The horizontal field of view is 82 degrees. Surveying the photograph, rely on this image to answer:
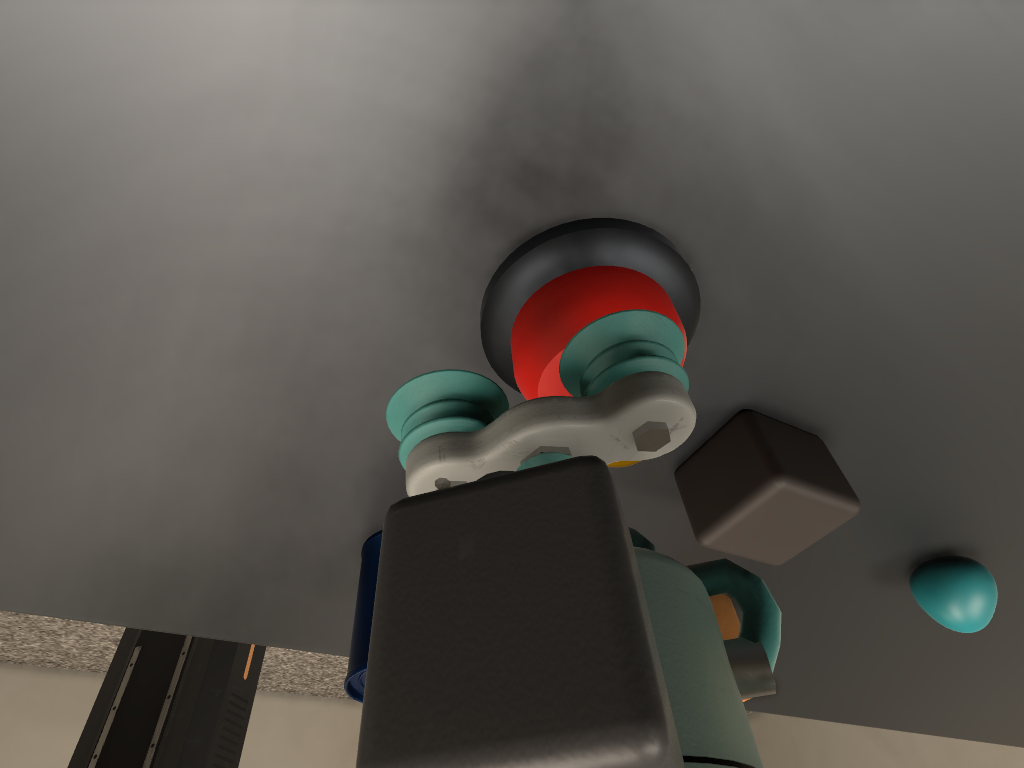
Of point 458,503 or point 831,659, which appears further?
point 831,659

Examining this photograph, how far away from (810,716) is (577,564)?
2.474ft

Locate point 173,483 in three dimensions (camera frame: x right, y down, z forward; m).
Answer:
(-0.176, 0.052, 0.305)

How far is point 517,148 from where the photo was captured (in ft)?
0.66

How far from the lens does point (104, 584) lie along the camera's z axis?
36.5cm

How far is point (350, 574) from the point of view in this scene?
37.8cm

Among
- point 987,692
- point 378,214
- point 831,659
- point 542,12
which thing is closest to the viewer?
point 542,12

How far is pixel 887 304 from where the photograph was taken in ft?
0.85

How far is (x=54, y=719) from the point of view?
2.21 m

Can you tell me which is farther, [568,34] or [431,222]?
[431,222]

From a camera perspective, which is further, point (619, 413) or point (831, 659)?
point (831, 659)

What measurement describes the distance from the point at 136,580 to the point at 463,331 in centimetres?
28.2

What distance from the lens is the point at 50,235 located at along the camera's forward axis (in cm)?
20.9

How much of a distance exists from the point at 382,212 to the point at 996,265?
0.838 ft

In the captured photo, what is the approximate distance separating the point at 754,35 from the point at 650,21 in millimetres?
34

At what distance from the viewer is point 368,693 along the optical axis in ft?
0.21

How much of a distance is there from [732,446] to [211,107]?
0.847ft

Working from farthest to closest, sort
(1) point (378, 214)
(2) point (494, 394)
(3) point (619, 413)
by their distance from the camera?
(1) point (378, 214)
(2) point (494, 394)
(3) point (619, 413)

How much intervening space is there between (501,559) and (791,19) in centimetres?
19.3

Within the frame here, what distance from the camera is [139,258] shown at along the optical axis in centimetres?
21.7

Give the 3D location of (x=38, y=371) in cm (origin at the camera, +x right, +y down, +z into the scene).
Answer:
(-20.2, -0.5, 24.9)

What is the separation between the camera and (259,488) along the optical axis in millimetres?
313

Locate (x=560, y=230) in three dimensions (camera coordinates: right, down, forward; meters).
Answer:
(0.018, -0.057, 0.217)
